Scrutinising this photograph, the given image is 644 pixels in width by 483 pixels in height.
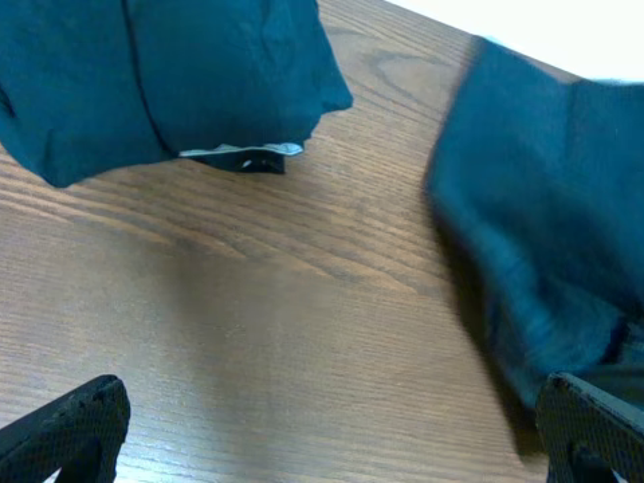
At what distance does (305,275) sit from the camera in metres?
0.38

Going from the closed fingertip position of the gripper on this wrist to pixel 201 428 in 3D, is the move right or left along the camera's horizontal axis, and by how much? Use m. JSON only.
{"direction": "left", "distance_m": 0.090}

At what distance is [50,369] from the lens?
307 mm

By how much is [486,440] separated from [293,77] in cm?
34.9

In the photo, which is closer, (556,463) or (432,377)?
(556,463)

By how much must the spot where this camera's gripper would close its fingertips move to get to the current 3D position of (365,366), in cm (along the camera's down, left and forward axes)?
(7.3, -3.6, 27.7)

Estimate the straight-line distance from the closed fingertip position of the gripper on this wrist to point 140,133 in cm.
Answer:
25.3

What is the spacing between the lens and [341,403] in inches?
14.04

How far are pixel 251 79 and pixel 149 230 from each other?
5.71 inches

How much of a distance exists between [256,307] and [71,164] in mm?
170

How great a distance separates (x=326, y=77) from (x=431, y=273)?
0.20 metres

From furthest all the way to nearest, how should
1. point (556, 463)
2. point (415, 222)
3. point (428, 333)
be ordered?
point (415, 222)
point (428, 333)
point (556, 463)

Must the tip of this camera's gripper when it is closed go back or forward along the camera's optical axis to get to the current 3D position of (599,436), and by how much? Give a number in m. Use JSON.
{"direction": "back", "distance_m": 0.023}

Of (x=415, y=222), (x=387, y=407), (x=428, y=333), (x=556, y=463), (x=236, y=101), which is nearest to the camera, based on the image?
(x=556, y=463)

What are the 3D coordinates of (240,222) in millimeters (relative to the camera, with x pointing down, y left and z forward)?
(-17, 70, 380)

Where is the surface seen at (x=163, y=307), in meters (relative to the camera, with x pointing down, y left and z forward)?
(0.051, 0.123, 0.341)

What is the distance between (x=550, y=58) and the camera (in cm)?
55.5

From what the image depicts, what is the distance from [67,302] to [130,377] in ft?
0.24

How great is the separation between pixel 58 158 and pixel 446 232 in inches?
13.29

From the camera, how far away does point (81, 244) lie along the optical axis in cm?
33.8

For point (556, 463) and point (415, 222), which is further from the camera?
point (415, 222)

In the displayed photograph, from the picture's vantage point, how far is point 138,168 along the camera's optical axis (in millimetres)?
369

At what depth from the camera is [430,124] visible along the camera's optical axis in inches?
18.78

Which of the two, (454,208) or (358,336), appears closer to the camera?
(358,336)

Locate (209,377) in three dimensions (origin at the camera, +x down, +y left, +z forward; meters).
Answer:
(0.104, 0.085, 0.334)

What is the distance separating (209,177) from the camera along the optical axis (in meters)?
0.38

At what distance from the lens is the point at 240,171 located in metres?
0.39
